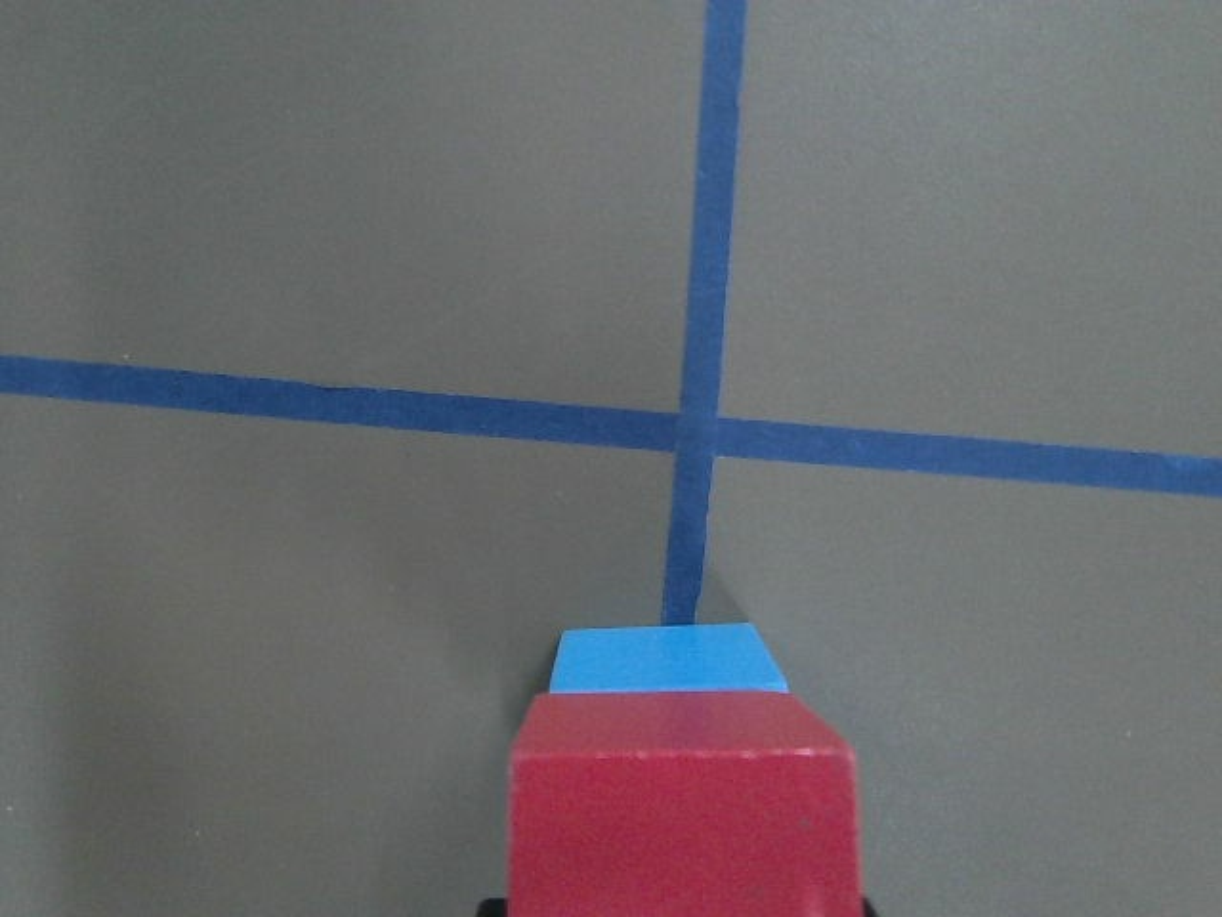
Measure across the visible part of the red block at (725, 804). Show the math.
True size ≈ 5.0 cm
Opposite edges: (510, 804), (854, 804)
Size in pixels = 854 - 510 = 344 px
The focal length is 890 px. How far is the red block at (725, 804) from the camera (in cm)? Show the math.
Depth = focal length · true size / size in pixels = 890 · 5.0 / 344 = 12.9 cm
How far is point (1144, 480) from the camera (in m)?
0.228
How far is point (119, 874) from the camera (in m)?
0.240
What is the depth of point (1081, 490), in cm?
22.8
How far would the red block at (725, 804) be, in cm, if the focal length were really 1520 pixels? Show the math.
Depth = focal length · true size / size in pixels = 1520 · 5.0 / 344 = 22.1 cm
